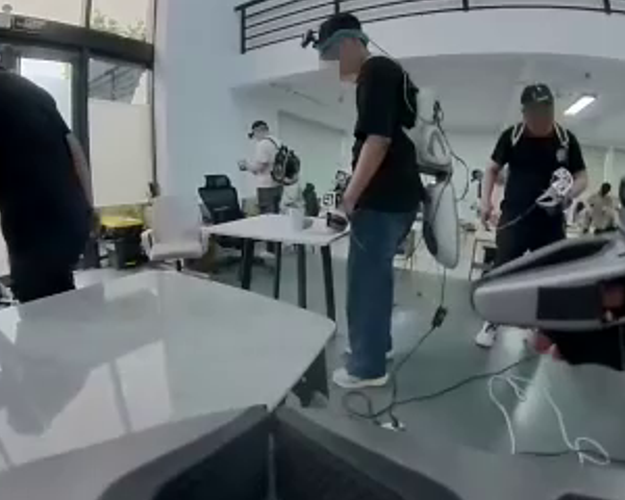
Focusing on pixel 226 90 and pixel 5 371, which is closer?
pixel 5 371

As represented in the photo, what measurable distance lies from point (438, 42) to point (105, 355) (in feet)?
12.917

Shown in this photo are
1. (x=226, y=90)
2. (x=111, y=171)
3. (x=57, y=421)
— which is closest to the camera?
(x=57, y=421)

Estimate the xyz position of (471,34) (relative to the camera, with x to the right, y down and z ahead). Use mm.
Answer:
(1737, -2260, 2842)

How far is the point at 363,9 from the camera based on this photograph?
3346 mm

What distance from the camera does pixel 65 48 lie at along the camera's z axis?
2423mm

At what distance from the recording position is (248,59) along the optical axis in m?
4.129

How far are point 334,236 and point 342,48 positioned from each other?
2.803 ft

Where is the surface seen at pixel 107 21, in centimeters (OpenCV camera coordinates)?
(-234.2, -276.2, 277.4)

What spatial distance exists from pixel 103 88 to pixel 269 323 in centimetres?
391.2

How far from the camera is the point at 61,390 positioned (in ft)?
1.187

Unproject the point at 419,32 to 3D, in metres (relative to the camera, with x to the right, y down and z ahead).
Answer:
(1.244, -2.401, 3.072)

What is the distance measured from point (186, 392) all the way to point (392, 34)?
4.027 metres

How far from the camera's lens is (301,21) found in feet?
12.374

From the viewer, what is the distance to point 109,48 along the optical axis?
2.844m

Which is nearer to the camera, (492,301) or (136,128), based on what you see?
(492,301)

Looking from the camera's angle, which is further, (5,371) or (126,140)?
(126,140)

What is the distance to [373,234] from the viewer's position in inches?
55.46

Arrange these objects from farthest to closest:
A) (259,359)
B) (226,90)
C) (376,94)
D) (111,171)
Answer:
(226,90), (111,171), (376,94), (259,359)

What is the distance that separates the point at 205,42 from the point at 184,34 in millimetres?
367

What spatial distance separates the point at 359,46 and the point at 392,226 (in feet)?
2.669

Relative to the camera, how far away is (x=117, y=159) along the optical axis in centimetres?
332.6

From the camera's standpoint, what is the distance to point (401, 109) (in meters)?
1.268
